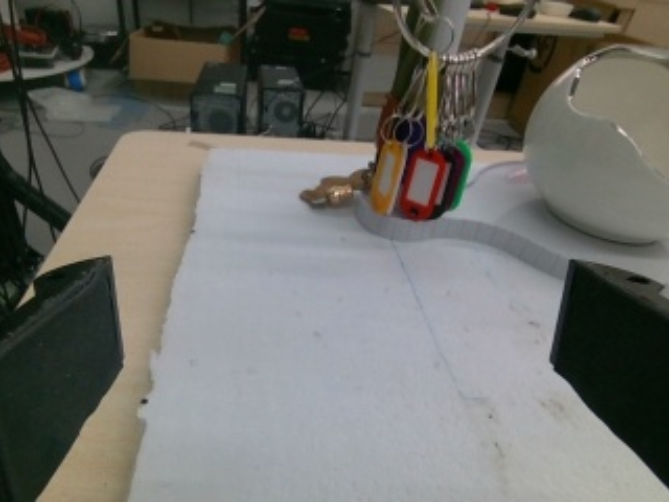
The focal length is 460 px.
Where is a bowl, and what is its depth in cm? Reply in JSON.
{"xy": [590, 160], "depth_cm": 26.6}
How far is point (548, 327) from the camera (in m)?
0.246
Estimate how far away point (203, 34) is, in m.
2.457
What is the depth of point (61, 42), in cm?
240.2
